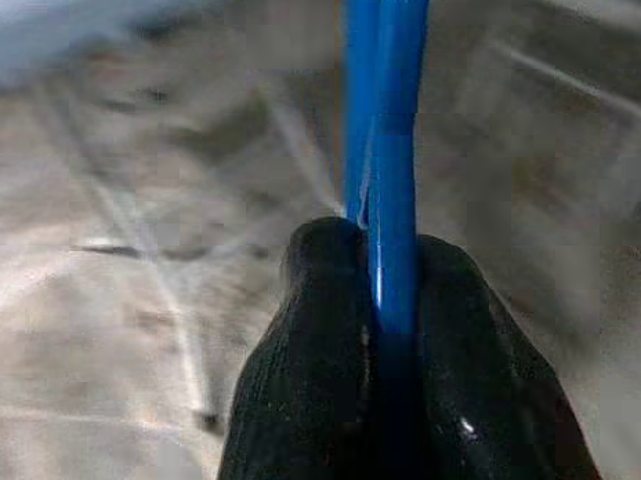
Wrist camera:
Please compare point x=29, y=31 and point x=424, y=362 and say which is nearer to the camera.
Point x=424, y=362 is closest.
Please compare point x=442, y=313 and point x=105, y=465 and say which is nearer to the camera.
Point x=442, y=313 is closest.
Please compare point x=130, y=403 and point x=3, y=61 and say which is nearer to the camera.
Point x=3, y=61 is closest.
